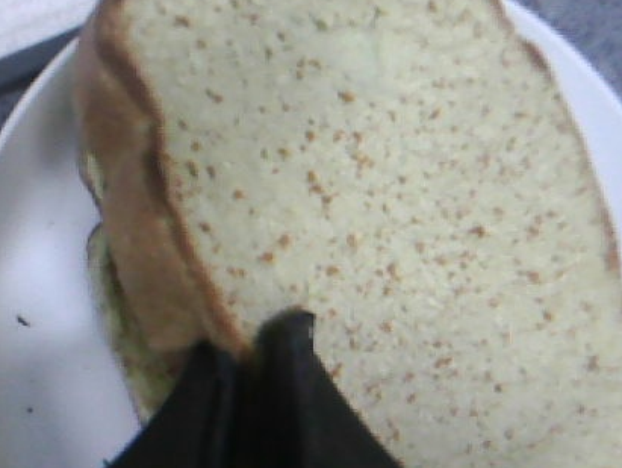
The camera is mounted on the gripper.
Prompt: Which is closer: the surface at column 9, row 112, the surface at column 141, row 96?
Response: the surface at column 141, row 96

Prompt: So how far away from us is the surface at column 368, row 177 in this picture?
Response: 13.4 cm

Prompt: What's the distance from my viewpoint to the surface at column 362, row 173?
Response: 13.4 cm

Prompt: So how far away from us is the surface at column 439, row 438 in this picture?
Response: 13.5 cm

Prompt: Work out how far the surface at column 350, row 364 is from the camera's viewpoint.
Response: 13.0 cm

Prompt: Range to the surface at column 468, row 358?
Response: 14.1 cm

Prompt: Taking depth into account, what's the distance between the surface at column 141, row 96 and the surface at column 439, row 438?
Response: 7.9 cm

